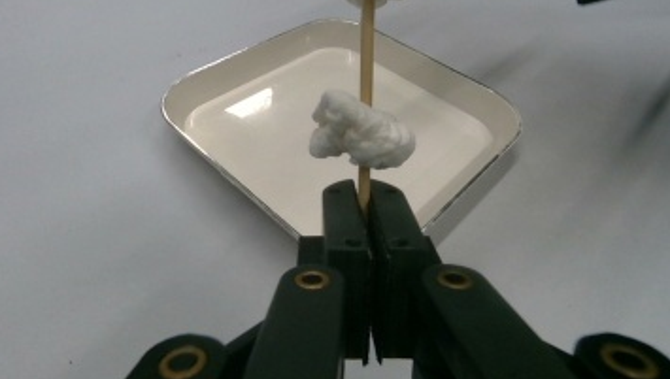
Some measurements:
Input: Estimate the distance between the camera and the white square tray at <229, 85>. Use cm.
Output: about 23.8 cm
Input: How far back from the lens is pixel <395, 321> (cm)?
Output: about 7.3 cm
Input: Pixel <233, 159> vs pixel <450, 80>: is the first one farther from the camera?
Output: no
Input: Find the depth of pixel <231, 217>. Use cm.
Output: about 18.4 cm
Input: Compare pixel <359, 334> with pixel <335, 66>: which one is closer to the camera?
Output: pixel <359, 334>
